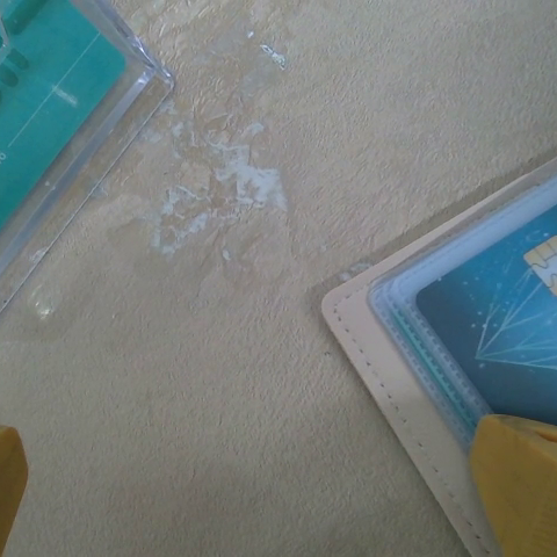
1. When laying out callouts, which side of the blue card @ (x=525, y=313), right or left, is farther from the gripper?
Right.
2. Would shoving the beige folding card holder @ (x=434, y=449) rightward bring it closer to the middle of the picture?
No.
